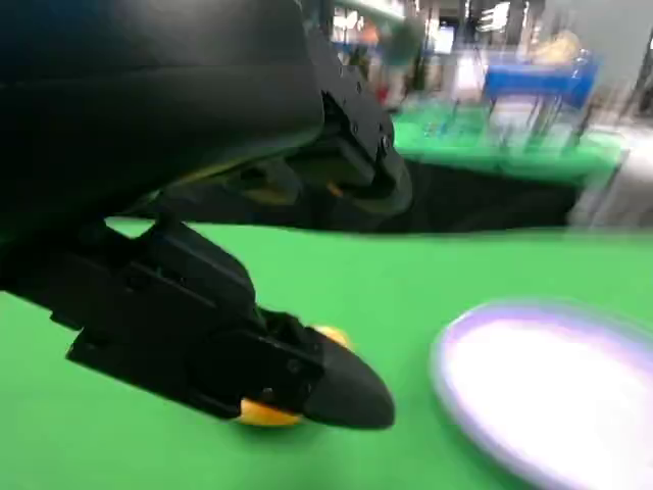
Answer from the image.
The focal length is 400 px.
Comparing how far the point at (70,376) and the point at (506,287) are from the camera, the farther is the point at (506,287).
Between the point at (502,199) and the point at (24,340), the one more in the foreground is the point at (24,340).
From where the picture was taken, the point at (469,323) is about fourteen inches away.
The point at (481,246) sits twenty-three inches from the camera.
